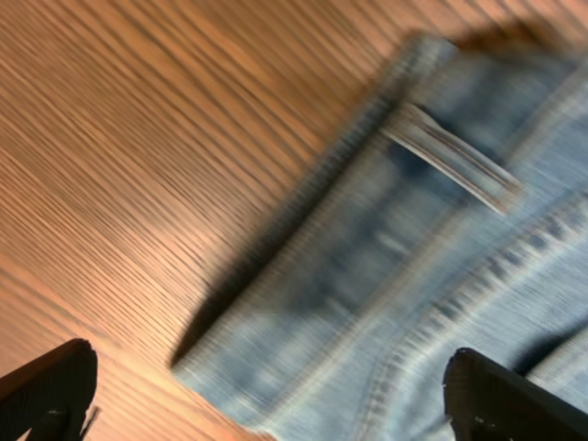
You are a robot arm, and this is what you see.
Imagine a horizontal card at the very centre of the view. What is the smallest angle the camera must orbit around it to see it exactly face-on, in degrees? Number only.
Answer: 22
